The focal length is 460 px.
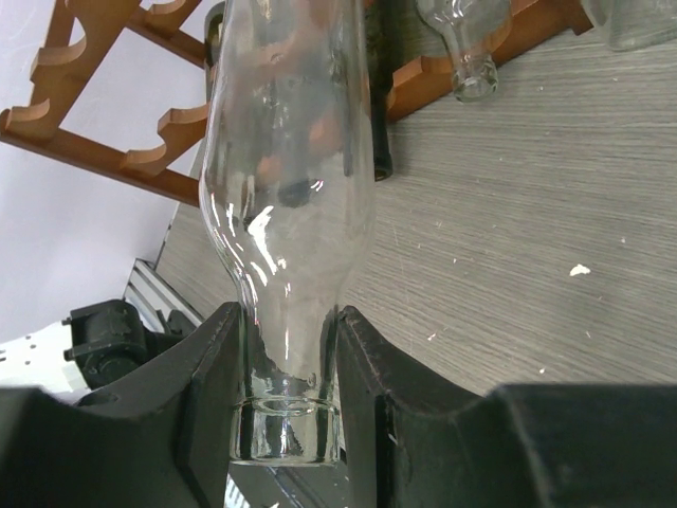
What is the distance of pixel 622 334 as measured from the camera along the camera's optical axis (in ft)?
0.852

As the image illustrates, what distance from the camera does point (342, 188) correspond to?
138 millimetres

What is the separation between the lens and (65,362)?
1.371 feet

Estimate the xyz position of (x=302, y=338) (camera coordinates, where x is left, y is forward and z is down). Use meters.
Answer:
(0.011, 0.129, 0.024)

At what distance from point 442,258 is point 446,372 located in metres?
0.082

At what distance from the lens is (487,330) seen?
0.312 metres

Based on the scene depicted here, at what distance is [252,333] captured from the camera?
13.0 cm

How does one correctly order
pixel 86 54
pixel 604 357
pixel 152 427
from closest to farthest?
pixel 152 427, pixel 604 357, pixel 86 54

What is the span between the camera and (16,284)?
0.670 metres

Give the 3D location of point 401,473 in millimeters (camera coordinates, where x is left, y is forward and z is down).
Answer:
(-8, 61, 29)

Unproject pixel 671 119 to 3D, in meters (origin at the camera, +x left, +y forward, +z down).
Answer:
(-0.183, 0.269, -0.074)

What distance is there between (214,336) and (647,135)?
0.278 m

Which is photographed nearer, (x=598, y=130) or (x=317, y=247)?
(x=317, y=247)

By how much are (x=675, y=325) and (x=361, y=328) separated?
0.680 ft

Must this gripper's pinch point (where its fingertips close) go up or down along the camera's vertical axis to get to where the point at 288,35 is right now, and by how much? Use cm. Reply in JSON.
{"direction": "up", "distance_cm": 8.9}

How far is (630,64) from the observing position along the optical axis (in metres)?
0.291

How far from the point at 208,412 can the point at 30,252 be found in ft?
2.432

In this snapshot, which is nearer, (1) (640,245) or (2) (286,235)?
(2) (286,235)

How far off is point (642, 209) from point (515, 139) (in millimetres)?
96

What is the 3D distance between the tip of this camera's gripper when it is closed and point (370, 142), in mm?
63

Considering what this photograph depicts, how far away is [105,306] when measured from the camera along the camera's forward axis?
47.0cm

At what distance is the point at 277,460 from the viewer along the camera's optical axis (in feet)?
0.392

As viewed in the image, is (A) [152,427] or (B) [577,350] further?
(B) [577,350]

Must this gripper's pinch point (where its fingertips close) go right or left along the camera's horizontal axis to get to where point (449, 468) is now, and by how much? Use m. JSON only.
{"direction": "right", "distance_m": 0.029}

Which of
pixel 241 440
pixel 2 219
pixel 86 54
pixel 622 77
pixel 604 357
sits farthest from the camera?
pixel 2 219

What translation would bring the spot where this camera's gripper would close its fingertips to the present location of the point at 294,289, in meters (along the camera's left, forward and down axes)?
(-0.004, -0.017, -0.010)

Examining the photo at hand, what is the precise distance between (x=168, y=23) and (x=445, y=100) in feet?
1.231
